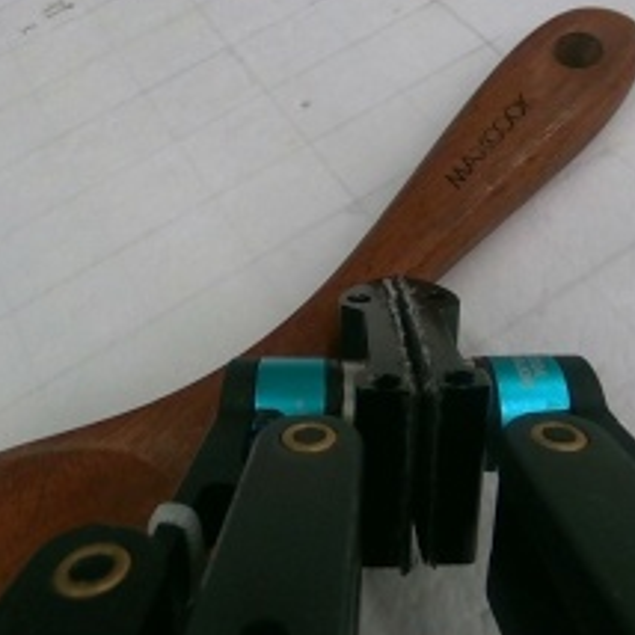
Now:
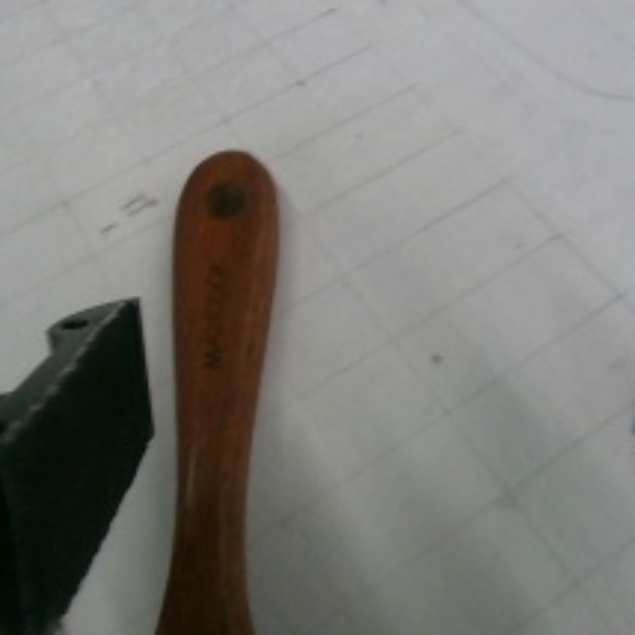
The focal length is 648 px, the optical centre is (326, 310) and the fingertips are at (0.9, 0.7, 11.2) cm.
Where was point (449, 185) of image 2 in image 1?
out of view
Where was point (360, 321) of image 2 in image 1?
[239, 79]
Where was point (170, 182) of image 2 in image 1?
out of view
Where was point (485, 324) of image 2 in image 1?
[355, 73]
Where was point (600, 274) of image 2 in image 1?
[471, 27]
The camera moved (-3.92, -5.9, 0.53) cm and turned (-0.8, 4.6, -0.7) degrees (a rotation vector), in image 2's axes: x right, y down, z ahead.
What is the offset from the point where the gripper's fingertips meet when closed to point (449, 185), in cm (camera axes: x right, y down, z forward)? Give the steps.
In image 1: out of view, so can't triangulate
Depth by eye ≈ 15.8 cm
Right of the camera = (x - centre x) × depth / focal length = (449 - 326) × 15.8 / 648 = 3.0 cm
Down from the camera = (y - centre y) × depth / focal length = (185 - 310) × 15.8 / 648 = -3.0 cm
Offset = (right, down, depth) - fingertips = (3.0, -3.0, 15.8) - (0.9, 0.7, 11.2) = (2.1, -3.7, 4.6) cm
If I closed now, would that point be between the fingertips? no
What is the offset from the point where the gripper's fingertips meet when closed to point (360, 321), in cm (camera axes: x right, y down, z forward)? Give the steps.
In image 1: (239, 79)
Lens distortion: small
Corrected for the turn = (239, 79) rotated by (0.8, -4.6, 0.7) degrees = (188, 64)
Parallax in y = 64 - 321 = -257 px
Pixels from centre = 64 - 310 = -246 px
Depth = (focal length × move down - pixels from centre × move ahead) / parallax = (648 × (-5.9) - (-246) × 0.53) / (-257) = (-3823.2 - (-130.38)) / (-257) = -3692.82 / (-257) = 14.4 cm
Right of the camera = (x - centre x) × depth / focal length = (360 - 326) × 14.4 / 648 = 0.8 cm
Down from the camera = (y - centre y) × depth / focal length = (321 - 310) × 14.4 / 648 = 0.2 cm
Offset = (right, down, depth) - fingertips = (0.8, 0.2, 14.4) - (0.9, 0.7, 11.2) = (-0.1, -0.5, 3.2) cm
If I closed now, would that point be between the fingertips? no
